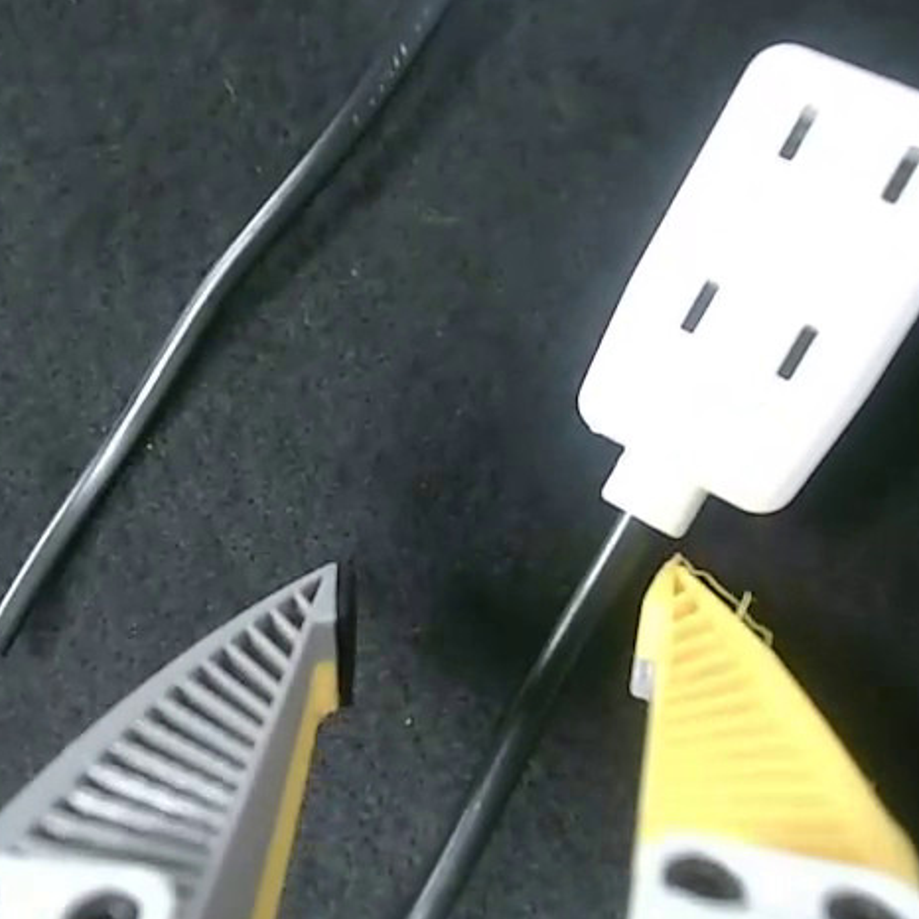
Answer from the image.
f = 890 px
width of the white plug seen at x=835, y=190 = 0.030 m
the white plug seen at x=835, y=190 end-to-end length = 0.058 m
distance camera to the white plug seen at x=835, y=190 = 0.103 m
